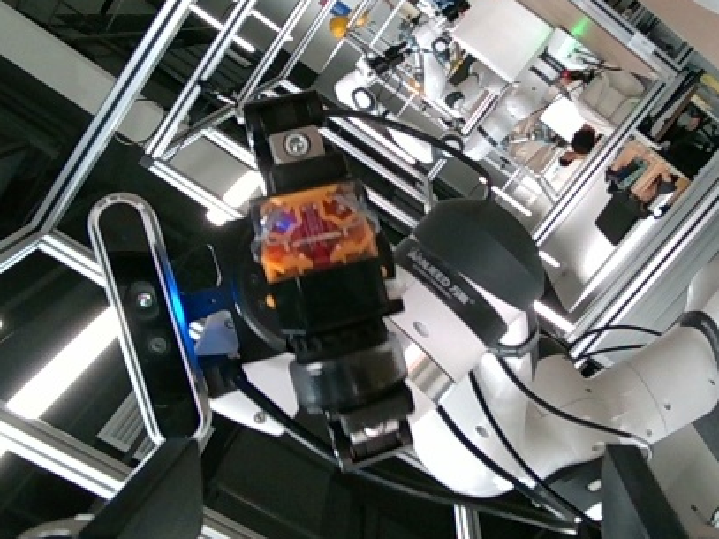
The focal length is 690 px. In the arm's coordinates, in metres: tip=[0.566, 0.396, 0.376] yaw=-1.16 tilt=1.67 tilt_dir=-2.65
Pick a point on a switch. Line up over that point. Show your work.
Switch: at (313, 232)
Spot straight below the gripper: above the image
Error right in the image ≈ -0.048 m
Error up in the image ≈ -0.123 m
Image right, in the arm's axes = (cos(yaw), sin(yaw)) = (cos(-1.16), sin(-1.16)) = (0.399, -0.917)
Image up, in the arm's axes = (-sin(yaw), cos(yaw)) = (0.917, 0.399)
Move = error right × image right + error up × image up = -0.048 × (0.399, -0.917) + (-0.123) × (0.917, 0.399) = (-0.132, -0.005) m
Goal = tip + move = (0.566, 0.396) + (-0.132, -0.005) = (0.434, 0.391) m
Length of the move = √((-0.132)² + (-0.005)²) = 0.132 m
Lined up before moving (within 0.02 m)? 0.132 ≥ 0.02, so no
